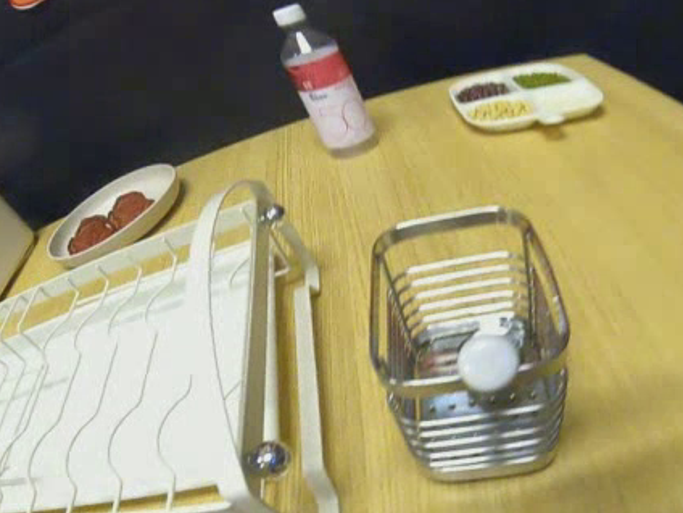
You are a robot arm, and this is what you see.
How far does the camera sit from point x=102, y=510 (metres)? Roughly 0.257 metres from the viewpoint.
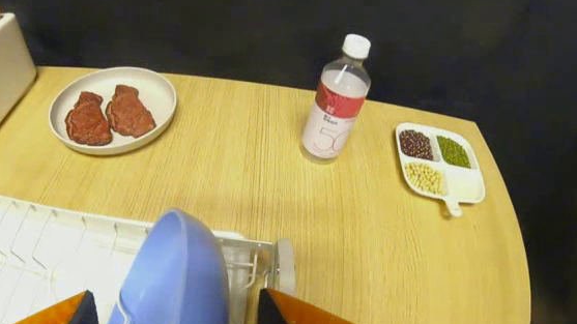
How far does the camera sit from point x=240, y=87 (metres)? Roughly 0.540 metres from the viewpoint.
